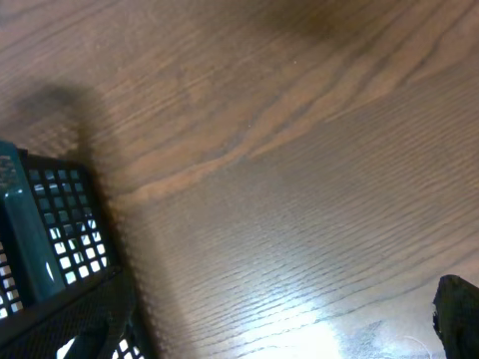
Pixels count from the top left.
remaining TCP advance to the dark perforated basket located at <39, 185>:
16cm
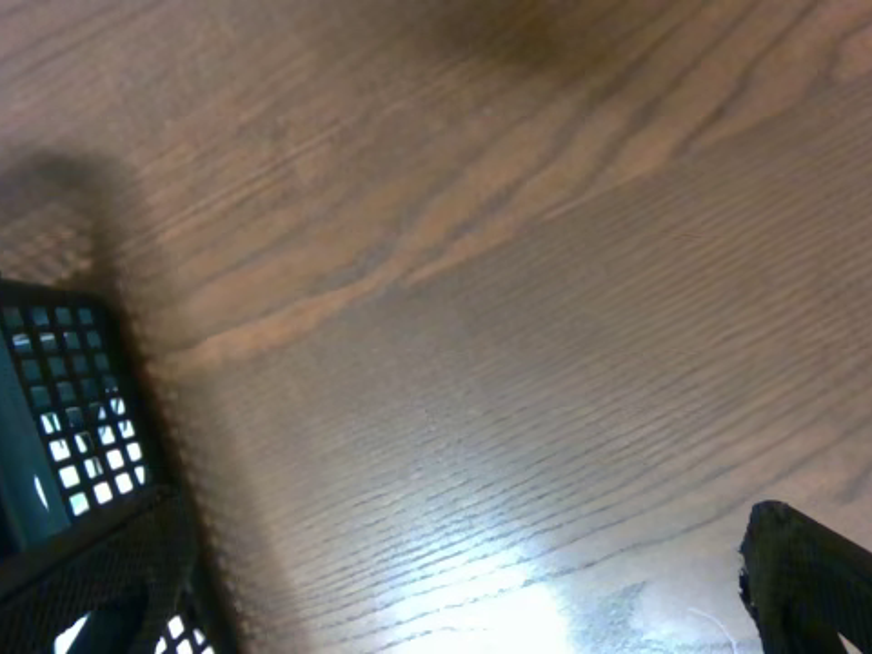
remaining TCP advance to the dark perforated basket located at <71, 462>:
13cm
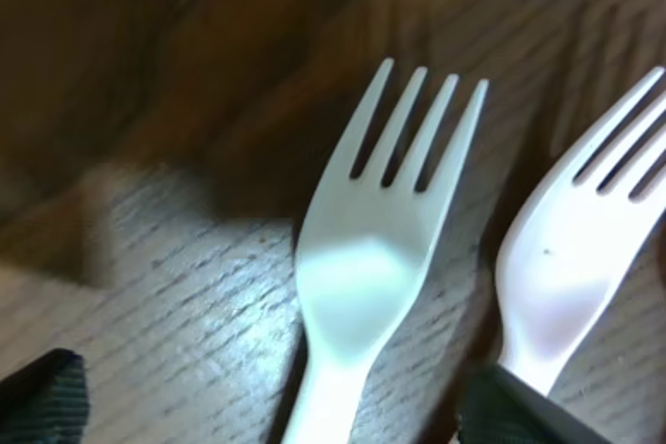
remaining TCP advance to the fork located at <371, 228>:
2cm
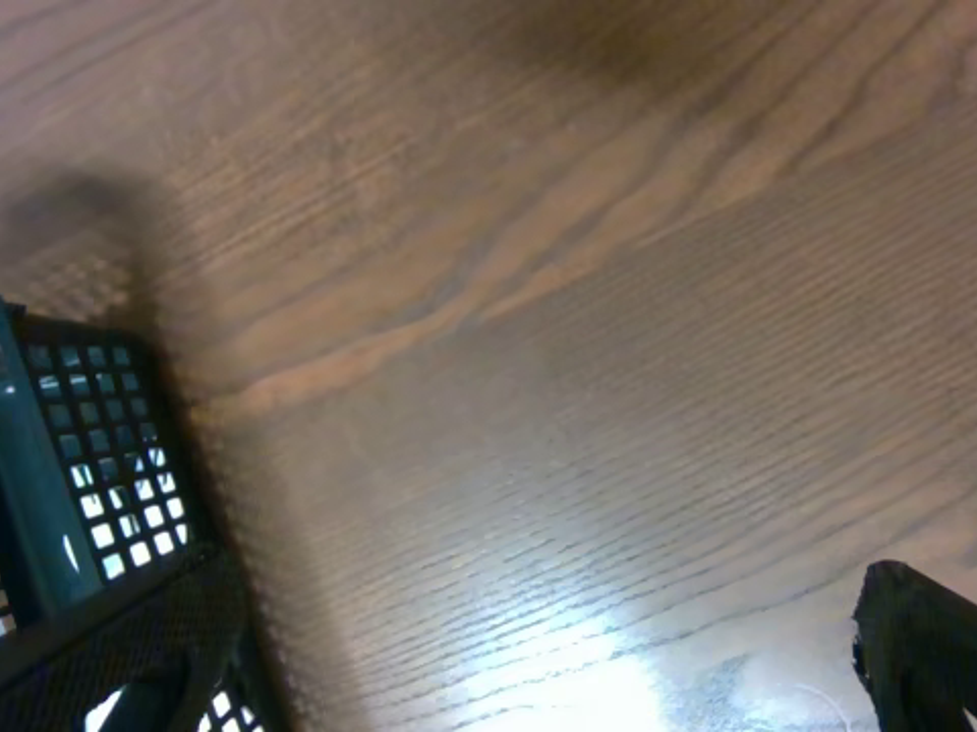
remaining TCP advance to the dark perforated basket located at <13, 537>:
18cm
